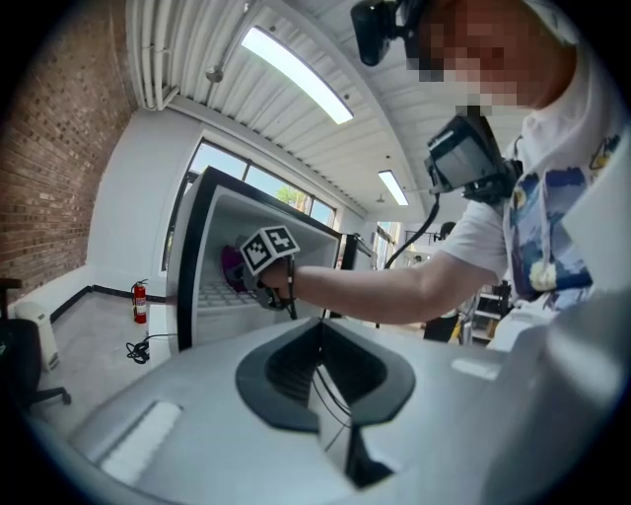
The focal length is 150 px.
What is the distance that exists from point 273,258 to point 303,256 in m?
0.237

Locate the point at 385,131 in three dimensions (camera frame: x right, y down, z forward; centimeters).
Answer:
(72.1, -124.1, 126.3)

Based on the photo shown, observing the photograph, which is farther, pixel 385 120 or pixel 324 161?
pixel 324 161

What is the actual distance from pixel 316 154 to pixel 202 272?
101.54 inches

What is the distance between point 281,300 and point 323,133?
2253 millimetres

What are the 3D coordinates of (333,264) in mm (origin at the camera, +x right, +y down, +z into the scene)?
(48, 48, 426)

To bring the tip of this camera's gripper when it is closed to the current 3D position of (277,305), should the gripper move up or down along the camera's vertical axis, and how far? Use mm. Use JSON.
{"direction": "down", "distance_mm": 63}

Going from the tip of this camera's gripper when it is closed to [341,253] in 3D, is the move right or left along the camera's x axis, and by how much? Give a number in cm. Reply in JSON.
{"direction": "right", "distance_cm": 6.3}

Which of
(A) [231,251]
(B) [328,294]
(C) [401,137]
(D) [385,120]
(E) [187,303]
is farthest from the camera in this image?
(C) [401,137]

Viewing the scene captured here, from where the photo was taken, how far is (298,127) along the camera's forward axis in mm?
1721

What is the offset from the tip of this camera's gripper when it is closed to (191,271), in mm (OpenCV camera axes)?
(-164, -24, 42)

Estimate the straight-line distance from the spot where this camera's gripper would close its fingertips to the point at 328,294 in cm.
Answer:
14.6

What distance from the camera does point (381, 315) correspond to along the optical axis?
9.00 inches

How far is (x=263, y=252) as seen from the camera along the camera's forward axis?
0.254 m

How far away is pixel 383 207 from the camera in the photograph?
152.01 inches

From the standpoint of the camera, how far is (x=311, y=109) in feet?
4.551

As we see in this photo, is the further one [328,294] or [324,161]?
[324,161]

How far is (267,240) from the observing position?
254 mm

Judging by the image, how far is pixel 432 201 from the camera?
104.33 inches

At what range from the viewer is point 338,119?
1.133 metres

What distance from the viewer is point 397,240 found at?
426.3 centimetres

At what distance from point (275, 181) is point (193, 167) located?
1489 mm

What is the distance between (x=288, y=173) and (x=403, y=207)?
3015 mm

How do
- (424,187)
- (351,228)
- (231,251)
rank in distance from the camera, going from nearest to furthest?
1. (231,251)
2. (424,187)
3. (351,228)

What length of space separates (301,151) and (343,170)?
85.1cm

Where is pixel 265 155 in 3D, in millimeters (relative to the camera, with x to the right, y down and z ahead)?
(-869, -1575, 2210)

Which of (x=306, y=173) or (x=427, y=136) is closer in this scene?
(x=427, y=136)
